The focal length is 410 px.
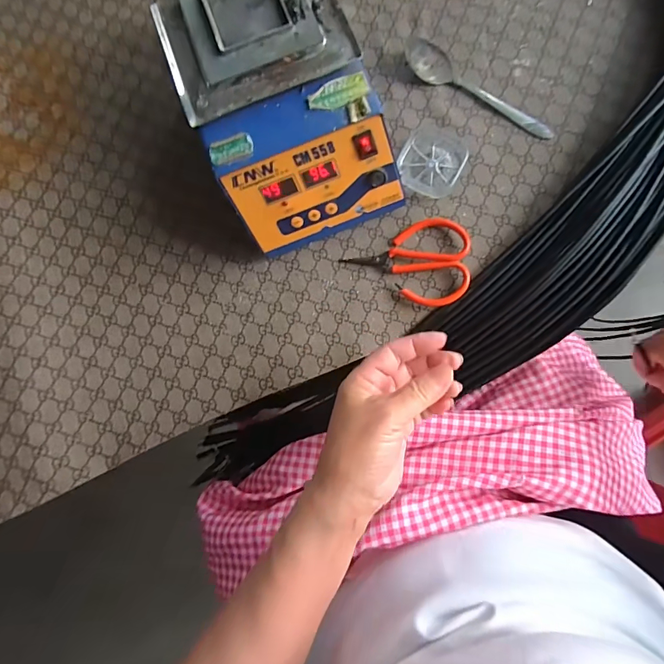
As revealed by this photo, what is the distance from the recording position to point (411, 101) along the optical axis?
36.2 centimetres

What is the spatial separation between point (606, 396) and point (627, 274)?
13.4 cm

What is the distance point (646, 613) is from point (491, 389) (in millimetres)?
188

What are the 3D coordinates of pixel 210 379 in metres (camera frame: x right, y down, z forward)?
(-0.106, 0.040, 0.389)

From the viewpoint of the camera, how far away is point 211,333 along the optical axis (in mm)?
391

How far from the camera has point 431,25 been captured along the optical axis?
35.8 centimetres

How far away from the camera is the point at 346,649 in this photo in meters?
0.308

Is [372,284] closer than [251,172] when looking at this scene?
No

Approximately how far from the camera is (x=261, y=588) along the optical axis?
0.863ft

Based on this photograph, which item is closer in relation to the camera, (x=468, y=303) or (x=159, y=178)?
(x=468, y=303)

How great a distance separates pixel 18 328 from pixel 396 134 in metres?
0.389

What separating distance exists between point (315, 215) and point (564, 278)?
0.721ft

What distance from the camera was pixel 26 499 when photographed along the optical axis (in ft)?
1.296

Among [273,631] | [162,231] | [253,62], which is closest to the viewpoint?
[273,631]

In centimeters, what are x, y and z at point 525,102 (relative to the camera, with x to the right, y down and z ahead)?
(18.0, -21.5, 34.3)

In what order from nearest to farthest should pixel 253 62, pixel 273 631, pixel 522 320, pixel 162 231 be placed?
pixel 273 631 → pixel 253 62 → pixel 522 320 → pixel 162 231

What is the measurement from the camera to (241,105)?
294 millimetres

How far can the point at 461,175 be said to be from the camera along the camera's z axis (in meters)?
0.356

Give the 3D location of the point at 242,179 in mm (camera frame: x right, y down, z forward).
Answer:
(-66, -118, 308)

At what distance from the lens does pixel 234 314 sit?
38.8 centimetres

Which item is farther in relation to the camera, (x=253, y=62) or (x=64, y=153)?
(x=64, y=153)

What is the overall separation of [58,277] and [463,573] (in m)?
0.424

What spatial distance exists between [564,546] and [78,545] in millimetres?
953
